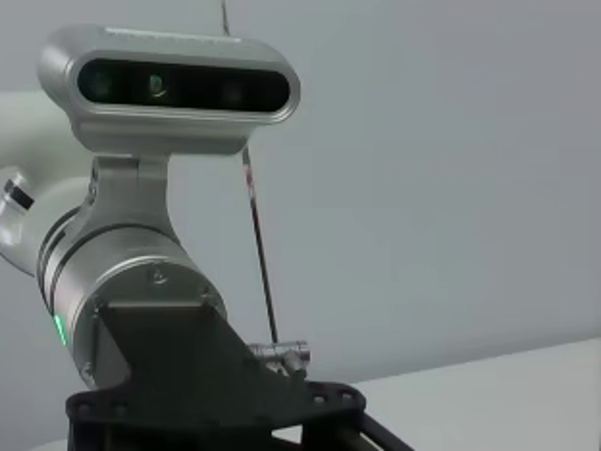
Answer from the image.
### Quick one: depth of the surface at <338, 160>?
34 inches

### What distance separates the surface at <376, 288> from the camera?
34 inches

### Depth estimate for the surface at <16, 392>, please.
33 inches

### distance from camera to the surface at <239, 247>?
34 inches

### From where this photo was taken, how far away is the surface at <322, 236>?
34 inches

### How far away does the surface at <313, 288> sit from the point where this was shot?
34 inches

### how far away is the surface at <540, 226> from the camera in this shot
35 inches

